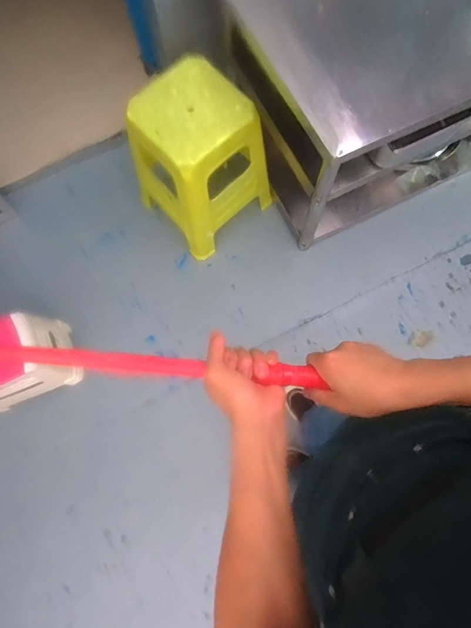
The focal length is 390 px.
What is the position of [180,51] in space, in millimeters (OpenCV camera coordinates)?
(-183, -867, 1283)

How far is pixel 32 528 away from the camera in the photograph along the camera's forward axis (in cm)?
124.2

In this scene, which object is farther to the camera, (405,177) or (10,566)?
(405,177)

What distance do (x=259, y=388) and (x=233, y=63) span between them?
3.967ft

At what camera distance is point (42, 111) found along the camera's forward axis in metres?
1.614

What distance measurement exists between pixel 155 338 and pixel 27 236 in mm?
712

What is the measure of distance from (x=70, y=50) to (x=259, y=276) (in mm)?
1189

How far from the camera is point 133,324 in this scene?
138.7cm

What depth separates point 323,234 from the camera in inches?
56.74

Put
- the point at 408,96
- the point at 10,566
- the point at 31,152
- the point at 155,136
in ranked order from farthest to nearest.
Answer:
the point at 31,152
the point at 10,566
the point at 155,136
the point at 408,96

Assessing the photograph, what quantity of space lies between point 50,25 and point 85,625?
209.8 cm

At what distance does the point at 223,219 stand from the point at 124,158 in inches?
20.09

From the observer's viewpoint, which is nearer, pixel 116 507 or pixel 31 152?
pixel 116 507

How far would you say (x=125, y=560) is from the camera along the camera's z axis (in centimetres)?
123.6

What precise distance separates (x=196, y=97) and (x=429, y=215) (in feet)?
3.196

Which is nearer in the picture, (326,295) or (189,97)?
(189,97)

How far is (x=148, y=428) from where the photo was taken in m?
1.336

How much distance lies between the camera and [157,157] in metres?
1.091

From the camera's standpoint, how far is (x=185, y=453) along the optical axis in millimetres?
1337

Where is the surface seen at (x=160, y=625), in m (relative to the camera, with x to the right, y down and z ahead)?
(-0.234, 0.964, 1.203)

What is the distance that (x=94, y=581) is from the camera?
1.218 meters

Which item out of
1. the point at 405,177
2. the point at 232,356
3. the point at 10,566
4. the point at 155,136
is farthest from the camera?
the point at 405,177

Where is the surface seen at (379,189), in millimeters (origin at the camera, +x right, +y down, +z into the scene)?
(546, -472, 1478)
